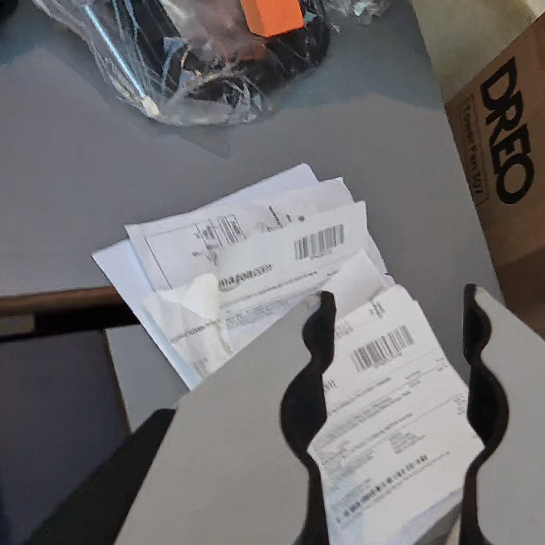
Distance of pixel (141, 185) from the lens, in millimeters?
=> 317 mm
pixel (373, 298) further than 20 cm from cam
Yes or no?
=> yes
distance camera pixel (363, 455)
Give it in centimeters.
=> 27.2 cm
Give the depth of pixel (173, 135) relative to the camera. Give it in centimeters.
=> 33.4 cm
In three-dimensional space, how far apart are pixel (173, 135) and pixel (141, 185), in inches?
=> 1.4 in
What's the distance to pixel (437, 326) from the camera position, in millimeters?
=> 357 mm
